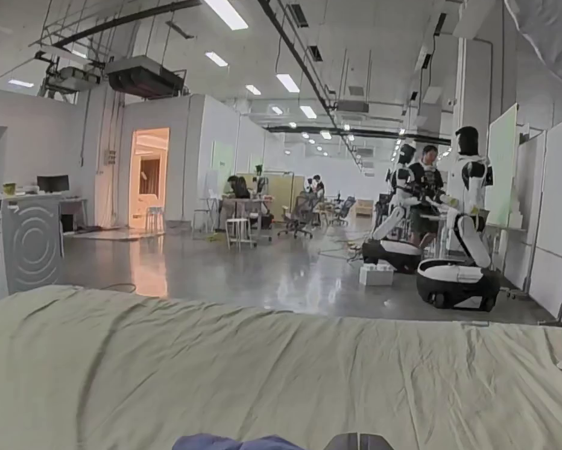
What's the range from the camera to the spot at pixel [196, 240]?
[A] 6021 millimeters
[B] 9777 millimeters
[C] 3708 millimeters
[A] 6021 millimeters
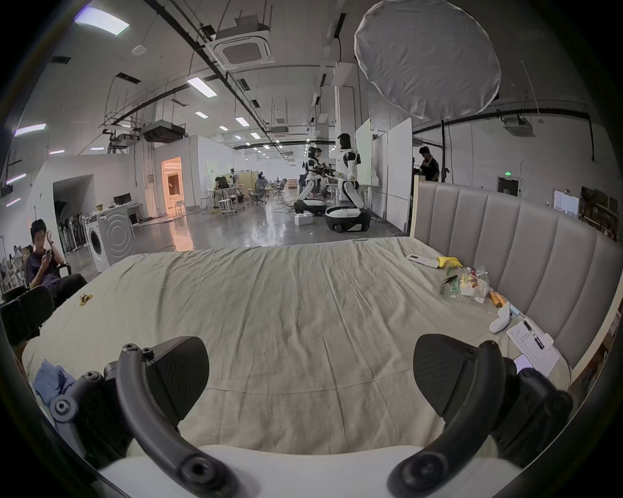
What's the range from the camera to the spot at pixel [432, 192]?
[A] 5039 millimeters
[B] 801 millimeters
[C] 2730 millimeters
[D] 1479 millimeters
[B] 801 millimeters
